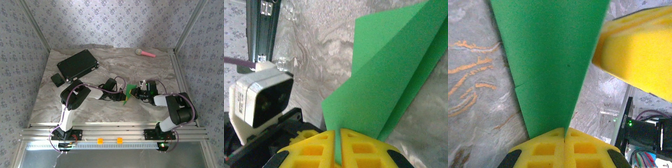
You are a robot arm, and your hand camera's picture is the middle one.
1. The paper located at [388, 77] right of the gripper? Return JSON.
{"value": true}
